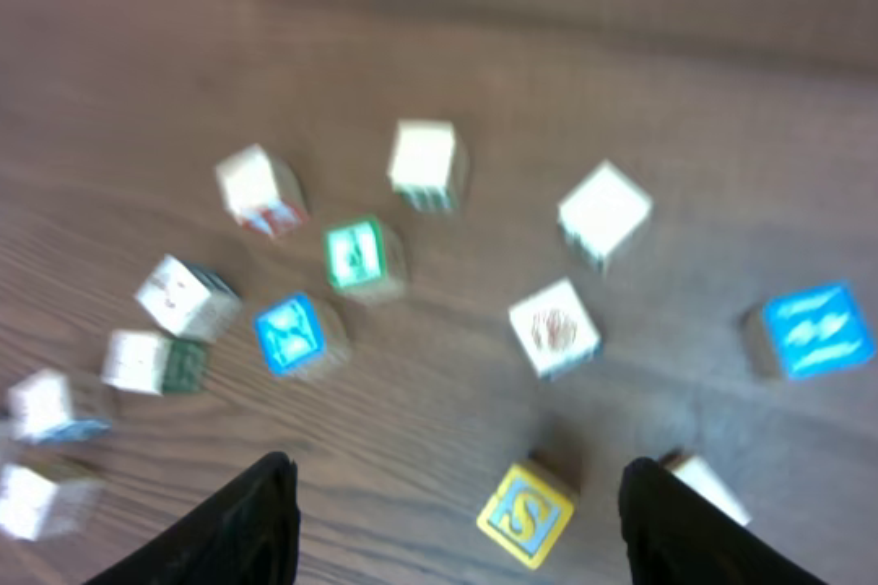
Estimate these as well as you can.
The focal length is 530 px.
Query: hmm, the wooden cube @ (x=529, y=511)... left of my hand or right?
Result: That's right.
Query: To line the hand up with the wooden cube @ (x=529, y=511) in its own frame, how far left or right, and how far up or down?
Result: Go 2.3 centimeters right and 9.9 centimeters down.
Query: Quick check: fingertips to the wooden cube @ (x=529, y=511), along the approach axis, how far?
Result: About 8.6 centimeters along the axis.
